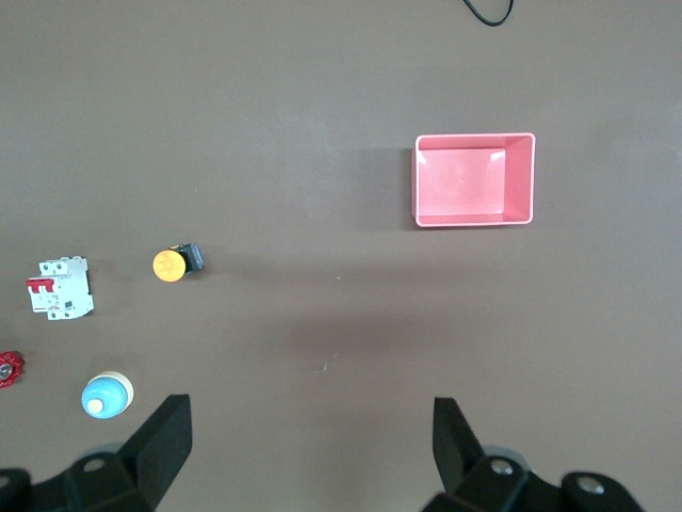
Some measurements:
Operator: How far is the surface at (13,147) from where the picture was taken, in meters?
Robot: 0.549
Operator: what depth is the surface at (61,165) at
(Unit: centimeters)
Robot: 55.4
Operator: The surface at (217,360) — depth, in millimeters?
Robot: 594
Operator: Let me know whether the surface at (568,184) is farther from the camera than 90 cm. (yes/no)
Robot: No
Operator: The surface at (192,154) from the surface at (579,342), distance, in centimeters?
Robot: 61.0
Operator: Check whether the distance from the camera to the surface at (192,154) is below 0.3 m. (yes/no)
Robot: No
